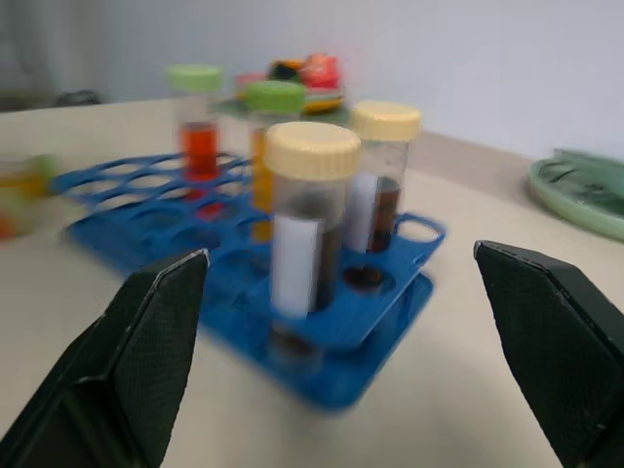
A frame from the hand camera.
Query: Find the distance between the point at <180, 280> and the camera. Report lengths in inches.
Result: 3.2
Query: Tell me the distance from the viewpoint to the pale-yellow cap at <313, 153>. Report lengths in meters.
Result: 0.127
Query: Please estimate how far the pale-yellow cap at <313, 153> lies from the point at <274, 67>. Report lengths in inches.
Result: 23.9
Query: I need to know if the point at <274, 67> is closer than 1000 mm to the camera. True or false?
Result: True
